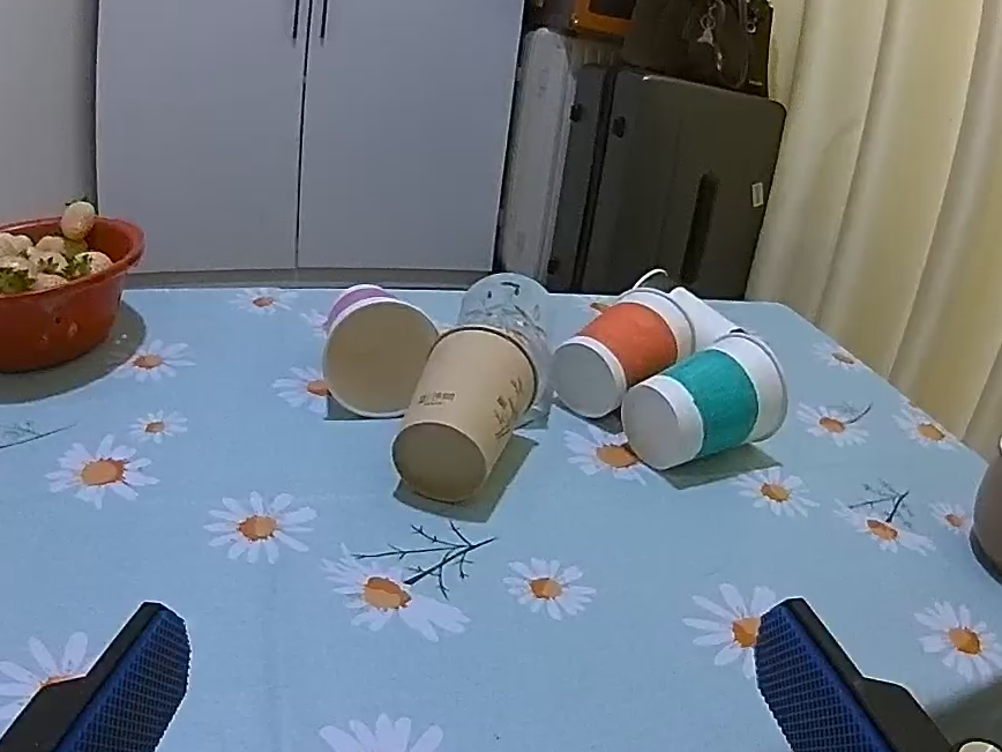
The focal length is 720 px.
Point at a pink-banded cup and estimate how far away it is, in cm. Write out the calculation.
Location: (373, 352)
Edge pixels: (347, 409), (396, 297)
Size in the image = √((396 − 347)² + (409 − 297)²) = 122 px
Actual size ≈ 7.5 cm
Depth = focal length × actual size / size in the image = 720 × 7.5 / 122 = 44.3 cm
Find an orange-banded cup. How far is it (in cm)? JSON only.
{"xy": [625, 352], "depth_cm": 45.4}
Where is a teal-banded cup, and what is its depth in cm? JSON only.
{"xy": [708, 393], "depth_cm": 40.9}
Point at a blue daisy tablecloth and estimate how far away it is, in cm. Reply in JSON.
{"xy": [267, 610], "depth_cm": 29.3}
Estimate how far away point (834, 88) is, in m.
1.136
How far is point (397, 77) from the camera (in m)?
1.536
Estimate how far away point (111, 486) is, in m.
0.348
